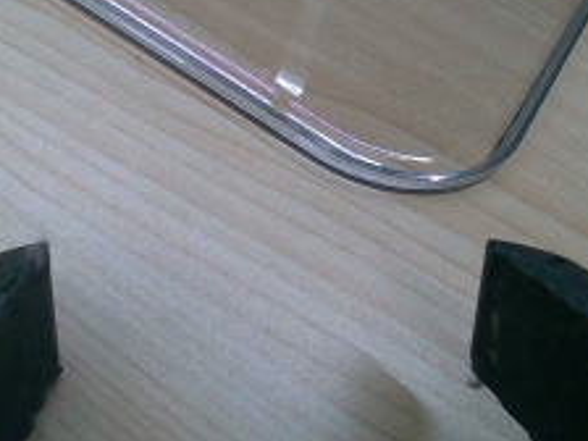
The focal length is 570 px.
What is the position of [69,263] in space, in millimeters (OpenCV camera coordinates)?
(-45, 9, 109)

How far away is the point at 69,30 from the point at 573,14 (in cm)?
17.2

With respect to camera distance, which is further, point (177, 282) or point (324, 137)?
point (324, 137)

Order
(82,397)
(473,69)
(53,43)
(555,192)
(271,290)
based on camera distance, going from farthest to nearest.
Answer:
(473,69), (555,192), (53,43), (271,290), (82,397)

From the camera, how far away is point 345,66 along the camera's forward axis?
0.165 meters

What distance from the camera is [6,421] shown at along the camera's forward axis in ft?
0.217

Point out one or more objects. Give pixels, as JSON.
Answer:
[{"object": "clear lid", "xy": [397, 38]}]

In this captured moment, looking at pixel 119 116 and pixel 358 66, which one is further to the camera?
pixel 358 66

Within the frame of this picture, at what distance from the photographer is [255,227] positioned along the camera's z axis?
0.414 ft

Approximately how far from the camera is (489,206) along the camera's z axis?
0.150m

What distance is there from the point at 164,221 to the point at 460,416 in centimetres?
7.1

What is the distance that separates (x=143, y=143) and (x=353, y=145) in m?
0.053

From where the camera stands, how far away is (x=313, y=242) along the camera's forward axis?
12.9 centimetres

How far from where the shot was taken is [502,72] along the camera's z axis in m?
0.184

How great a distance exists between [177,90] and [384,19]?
76mm

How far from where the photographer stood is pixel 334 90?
15.9cm

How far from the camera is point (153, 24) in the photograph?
15.4cm

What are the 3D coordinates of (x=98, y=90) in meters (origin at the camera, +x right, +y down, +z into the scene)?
(-0.048, -0.032, 0.135)
